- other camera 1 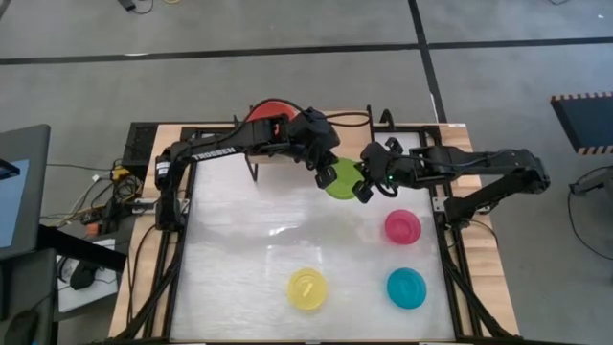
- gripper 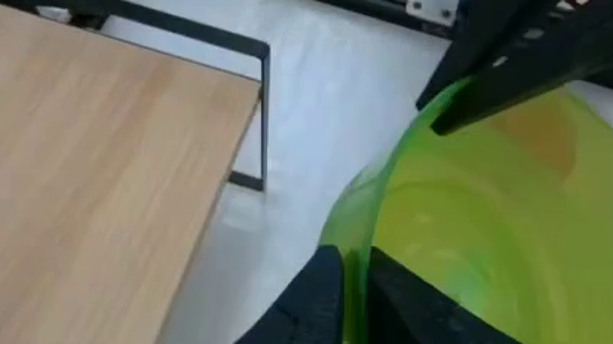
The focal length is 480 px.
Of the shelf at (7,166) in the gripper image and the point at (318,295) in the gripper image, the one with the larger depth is the shelf at (7,166) in the gripper image.
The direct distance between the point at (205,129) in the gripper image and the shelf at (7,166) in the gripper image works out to 0.10 m.
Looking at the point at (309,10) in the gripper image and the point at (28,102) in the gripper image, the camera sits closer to the point at (28,102) in the gripper image.
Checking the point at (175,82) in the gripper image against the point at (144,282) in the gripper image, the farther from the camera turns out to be the point at (175,82) in the gripper image.
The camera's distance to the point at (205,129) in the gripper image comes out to 0.27 m.
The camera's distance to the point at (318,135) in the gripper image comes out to 0.45 m.
